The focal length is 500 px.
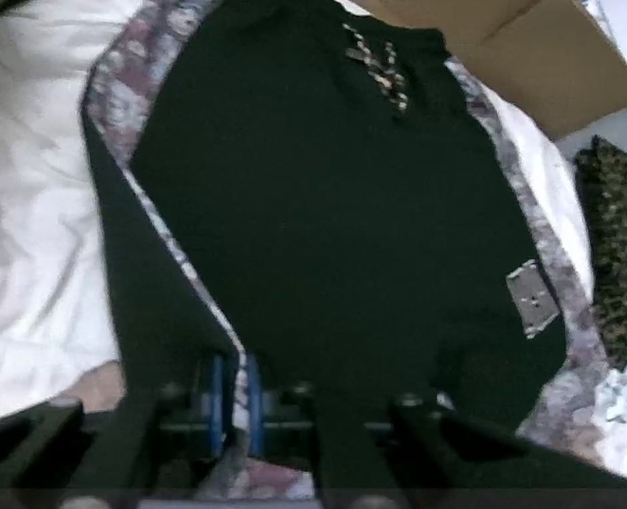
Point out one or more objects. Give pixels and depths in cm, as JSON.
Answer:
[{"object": "teddy-print patterned cloth", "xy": [142, 68], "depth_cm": 31.4}]

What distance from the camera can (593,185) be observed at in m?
0.661

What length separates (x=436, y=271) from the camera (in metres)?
0.413

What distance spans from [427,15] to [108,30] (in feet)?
1.482

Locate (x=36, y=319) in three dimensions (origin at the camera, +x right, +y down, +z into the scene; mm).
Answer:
(-151, 37, 237)

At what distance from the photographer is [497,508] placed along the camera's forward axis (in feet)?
0.196

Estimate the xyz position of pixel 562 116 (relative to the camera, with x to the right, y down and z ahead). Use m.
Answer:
(0.383, -0.201, 0.651)

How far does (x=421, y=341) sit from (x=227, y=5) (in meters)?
0.324

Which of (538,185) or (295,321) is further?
(538,185)

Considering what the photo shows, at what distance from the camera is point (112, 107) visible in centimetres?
29.4

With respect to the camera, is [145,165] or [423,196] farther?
[423,196]

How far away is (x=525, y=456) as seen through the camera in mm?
74

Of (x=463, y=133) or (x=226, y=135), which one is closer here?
(x=226, y=135)

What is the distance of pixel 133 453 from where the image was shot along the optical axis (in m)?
0.072

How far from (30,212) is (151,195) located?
0.078m

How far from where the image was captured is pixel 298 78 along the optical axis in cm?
39.9

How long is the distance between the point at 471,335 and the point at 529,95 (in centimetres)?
41.9

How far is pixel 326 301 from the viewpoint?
336mm
